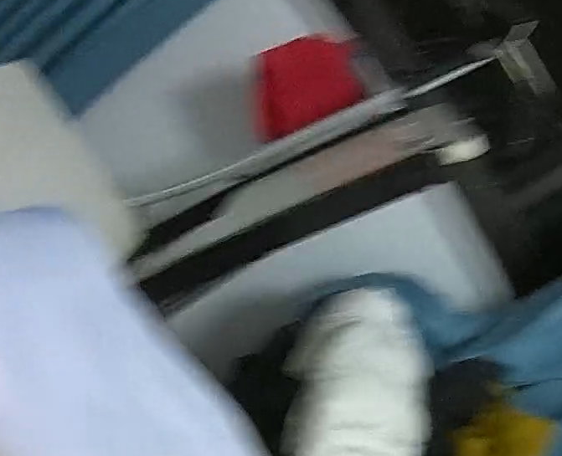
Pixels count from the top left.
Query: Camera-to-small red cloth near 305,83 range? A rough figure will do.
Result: 1.2 metres
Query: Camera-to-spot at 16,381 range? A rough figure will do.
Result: 0.3 metres
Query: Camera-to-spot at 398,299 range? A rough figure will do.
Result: 1.3 metres
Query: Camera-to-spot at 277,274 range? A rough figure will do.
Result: 1.5 metres
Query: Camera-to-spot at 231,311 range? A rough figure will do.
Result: 1.6 metres
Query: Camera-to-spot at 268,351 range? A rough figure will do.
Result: 1.3 metres
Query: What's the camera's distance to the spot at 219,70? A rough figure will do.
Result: 1.5 metres
